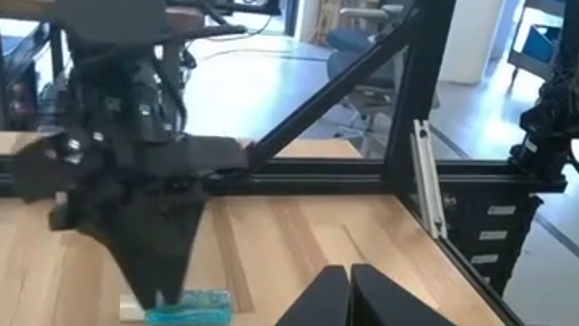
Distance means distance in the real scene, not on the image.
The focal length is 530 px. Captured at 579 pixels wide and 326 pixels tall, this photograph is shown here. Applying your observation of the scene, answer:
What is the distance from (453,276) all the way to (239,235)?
231mm

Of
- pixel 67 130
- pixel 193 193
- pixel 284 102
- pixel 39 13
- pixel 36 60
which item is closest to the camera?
pixel 67 130

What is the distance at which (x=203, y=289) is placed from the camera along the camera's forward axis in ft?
1.475

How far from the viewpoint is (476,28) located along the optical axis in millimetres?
3911

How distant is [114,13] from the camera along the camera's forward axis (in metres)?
0.315

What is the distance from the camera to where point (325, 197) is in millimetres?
671

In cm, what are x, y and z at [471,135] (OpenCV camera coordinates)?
(111.4, -16.6, 319.6)

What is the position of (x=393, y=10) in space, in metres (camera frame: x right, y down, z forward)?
(0.547, -0.795, 2.784)

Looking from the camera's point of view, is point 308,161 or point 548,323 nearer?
point 308,161

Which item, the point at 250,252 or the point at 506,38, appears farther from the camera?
the point at 506,38

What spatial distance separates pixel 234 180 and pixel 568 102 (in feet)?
1.494

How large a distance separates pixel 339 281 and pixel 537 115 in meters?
0.736

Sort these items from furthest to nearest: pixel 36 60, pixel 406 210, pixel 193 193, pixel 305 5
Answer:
pixel 305 5, pixel 36 60, pixel 406 210, pixel 193 193

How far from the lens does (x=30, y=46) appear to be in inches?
95.52

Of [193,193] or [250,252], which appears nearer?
[193,193]

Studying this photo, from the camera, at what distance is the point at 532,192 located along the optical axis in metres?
0.743

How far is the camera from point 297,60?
4.160m

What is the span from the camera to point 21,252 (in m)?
0.499

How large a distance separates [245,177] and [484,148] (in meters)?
2.655

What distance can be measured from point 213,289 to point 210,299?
0.012 meters

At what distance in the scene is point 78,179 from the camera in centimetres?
33.1

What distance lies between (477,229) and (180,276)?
0.511 metres

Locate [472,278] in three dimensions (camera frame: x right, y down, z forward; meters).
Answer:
(0.193, 0.121, 0.540)
